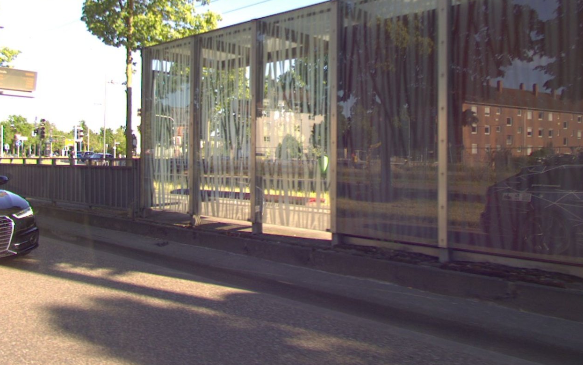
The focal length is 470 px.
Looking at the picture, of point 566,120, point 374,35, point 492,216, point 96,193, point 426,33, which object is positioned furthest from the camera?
point 96,193

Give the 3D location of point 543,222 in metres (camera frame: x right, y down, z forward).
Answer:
(2.14, 0.33, 4.19)

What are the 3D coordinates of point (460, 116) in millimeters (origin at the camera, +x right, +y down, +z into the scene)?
(1578, -611, 4477)

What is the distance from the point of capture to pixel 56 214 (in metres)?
8.73

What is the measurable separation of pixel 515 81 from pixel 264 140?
9.48ft

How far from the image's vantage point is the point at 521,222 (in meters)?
4.27

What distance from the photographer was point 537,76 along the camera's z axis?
411 cm

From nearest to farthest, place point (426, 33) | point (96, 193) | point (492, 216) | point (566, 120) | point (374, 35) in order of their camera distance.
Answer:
1. point (566, 120)
2. point (492, 216)
3. point (426, 33)
4. point (374, 35)
5. point (96, 193)

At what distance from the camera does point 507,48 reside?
166 inches

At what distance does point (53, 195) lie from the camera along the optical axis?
9.11 metres

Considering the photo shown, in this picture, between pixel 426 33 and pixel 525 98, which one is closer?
pixel 525 98

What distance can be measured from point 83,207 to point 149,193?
237 centimetres

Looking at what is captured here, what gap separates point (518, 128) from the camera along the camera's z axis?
4.18 metres

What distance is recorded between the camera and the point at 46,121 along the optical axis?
30775 millimetres

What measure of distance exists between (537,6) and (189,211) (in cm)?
570

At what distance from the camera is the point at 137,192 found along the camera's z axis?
742 cm

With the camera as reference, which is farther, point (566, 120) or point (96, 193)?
point (96, 193)

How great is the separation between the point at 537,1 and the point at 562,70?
0.64 metres

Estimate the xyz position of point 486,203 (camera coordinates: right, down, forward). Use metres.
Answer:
(1.77, 0.18, 4.42)

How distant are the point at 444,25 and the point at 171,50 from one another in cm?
463

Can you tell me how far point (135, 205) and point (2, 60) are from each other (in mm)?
11405

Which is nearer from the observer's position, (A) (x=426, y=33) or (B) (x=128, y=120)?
(A) (x=426, y=33)

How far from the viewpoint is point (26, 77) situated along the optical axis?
43.4 ft
